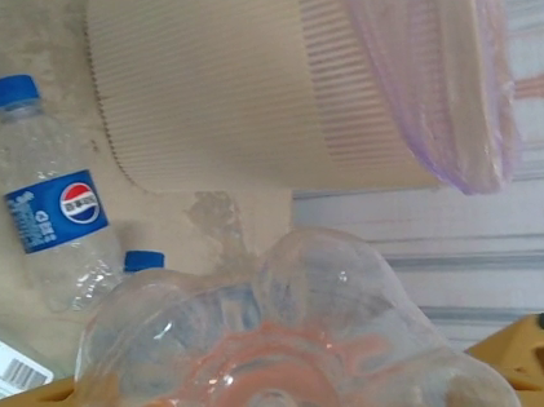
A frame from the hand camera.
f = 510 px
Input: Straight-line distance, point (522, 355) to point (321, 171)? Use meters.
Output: I'd say 0.223 m.
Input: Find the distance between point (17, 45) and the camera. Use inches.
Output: Approximately 14.2 in.
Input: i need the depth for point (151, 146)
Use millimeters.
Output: 412 mm or so.
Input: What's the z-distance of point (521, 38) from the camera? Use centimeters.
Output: That's 66.4 cm.
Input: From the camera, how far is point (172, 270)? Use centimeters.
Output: Around 48.8 cm.
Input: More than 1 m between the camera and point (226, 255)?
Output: No
